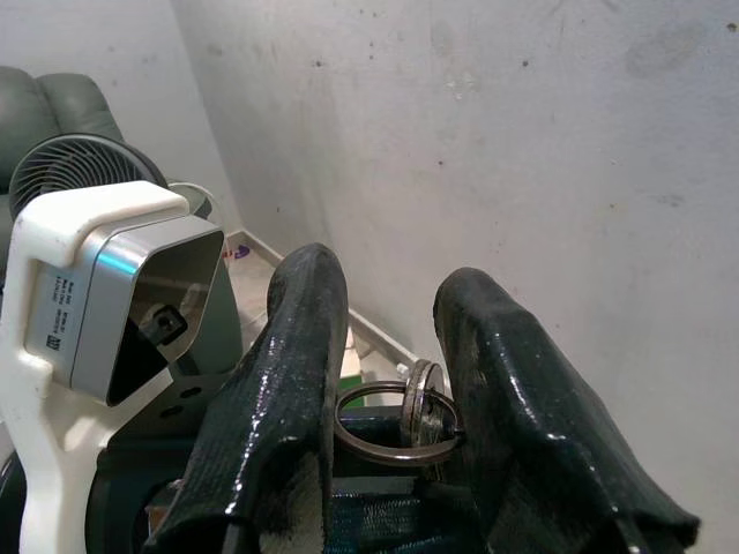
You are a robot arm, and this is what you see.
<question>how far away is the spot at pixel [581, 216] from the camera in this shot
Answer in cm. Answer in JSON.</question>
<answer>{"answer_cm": 66.4}</answer>
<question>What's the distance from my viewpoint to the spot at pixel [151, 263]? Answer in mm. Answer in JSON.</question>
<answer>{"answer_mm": 101}</answer>
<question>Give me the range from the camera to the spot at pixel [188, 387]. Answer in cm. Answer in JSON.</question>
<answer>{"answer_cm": 13.1}</answer>
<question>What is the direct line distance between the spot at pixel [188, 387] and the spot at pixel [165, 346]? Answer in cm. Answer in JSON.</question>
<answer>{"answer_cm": 1.6}</answer>
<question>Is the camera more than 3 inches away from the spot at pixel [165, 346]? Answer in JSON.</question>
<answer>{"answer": true}</answer>
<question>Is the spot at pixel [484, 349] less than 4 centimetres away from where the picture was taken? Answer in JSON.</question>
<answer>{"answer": false}</answer>
